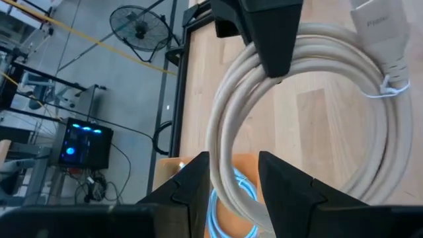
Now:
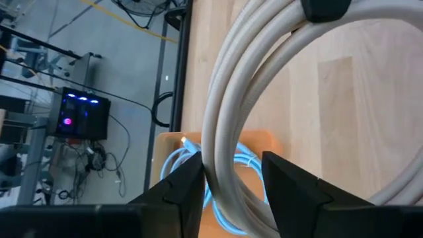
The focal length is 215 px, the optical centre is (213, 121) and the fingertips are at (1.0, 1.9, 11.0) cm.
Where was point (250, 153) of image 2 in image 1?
[241, 175]
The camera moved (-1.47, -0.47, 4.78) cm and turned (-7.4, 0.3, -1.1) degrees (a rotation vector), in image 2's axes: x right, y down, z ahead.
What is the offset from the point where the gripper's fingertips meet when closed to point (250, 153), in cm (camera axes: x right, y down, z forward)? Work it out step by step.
Same point in image 1: (241, 175)
Lens distortion: small
Corrected for the turn = (241, 175) rotated by (7.4, -0.3, 1.1) degrees = (238, 147)
Shift in x = 238 − 250 = -12 px
Pixels from centre = 238 − 213 = 25 px
Depth = (focal length × move right − pixels from centre × move ahead) ÷ shift = (215 × (-1.47) − 25 × 4.78) ÷ (-12) = (-316.05 − 119.5) ÷ (-12) = -435.55 ÷ (-12) = 36.3 cm
Right of the camera ≈ 6.4 cm
Down from the camera ≈ 5.4 cm
Offset = (right, down, depth) − fingertips = (6.4, 5.4, 36.3) − (1.0, 1.9, 11.0) = (5.4, 3.5, 25.3) cm
Is that point where the fingertips would close? no
